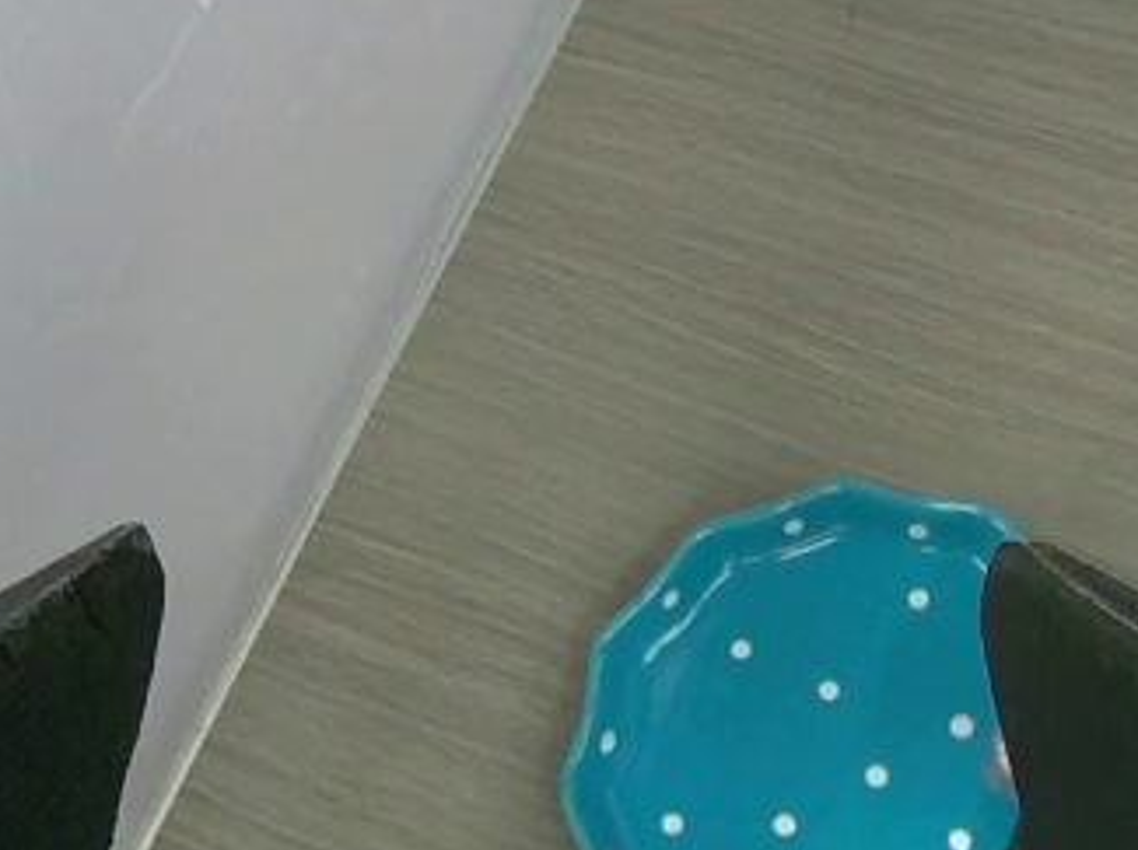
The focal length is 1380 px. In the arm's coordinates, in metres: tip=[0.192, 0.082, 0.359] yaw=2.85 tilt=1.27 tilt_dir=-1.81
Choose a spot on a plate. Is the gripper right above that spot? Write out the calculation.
Plate: pixel (789, 806)
Spot straight below the gripper: (770, 814)
Error right in the picture ≈ 0.006 m
Error up in the picture ≈ 0.003 m
Picture right, in the arm's axes = (cos(yaw), sin(yaw)) = (cos(2.85), sin(2.85)) = (-0.958, 0.287)
Picture up, in the arm's axes = (-sin(yaw), cos(yaw)) = (-0.287, -0.958)
Move = error right * picture right + error up * picture up = 0.006 * (-0.958, 0.287) + 0.003 * (-0.287, -0.958) = (-0.007, -0.001) m
Target = tip + move = (0.192, 0.082) + (-0.007, -0.001) = (0.185, 0.081) m
Length of the move = sqrt((-0.007)^2 + (-0.001)^2) = 0.007 m
Lined up (within 0.02 m)? 0.007 < 0.02, so yes
